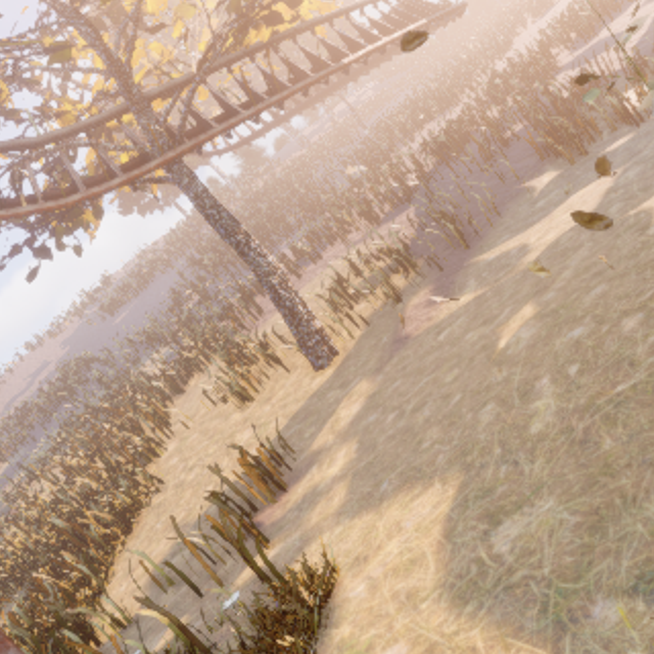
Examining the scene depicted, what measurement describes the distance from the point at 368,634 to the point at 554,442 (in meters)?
2.38

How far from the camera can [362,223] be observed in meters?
26.0

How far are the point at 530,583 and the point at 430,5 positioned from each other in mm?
24996

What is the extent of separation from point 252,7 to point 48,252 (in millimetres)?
8775

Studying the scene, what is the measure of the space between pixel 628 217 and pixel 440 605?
22.1ft

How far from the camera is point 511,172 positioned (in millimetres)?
17866

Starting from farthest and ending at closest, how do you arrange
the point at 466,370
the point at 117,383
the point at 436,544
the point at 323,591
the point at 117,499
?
the point at 117,383
the point at 117,499
the point at 466,370
the point at 323,591
the point at 436,544

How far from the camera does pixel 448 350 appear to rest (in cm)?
1136

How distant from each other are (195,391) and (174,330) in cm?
1259

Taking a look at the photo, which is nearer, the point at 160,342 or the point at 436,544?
the point at 436,544

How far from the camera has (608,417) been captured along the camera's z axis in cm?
575

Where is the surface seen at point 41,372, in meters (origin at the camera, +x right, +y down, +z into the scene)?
(-21.53, 3.15, 55.10)

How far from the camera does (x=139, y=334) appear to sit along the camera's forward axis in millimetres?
40365

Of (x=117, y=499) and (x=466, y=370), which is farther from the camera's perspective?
(x=117, y=499)

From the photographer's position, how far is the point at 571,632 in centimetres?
436

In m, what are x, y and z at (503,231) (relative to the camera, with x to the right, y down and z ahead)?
(4.34, -2.34, 15.34)

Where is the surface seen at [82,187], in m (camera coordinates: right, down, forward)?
(-5.70, -3.44, 16.36)

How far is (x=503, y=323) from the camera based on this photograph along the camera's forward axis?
33.1ft

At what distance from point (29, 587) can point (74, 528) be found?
9.03ft

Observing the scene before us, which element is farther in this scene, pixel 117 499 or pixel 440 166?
pixel 440 166

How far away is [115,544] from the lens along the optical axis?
705 inches

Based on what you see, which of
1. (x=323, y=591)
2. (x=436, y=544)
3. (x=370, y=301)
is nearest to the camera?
(x=436, y=544)

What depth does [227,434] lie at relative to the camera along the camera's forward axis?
18.6m
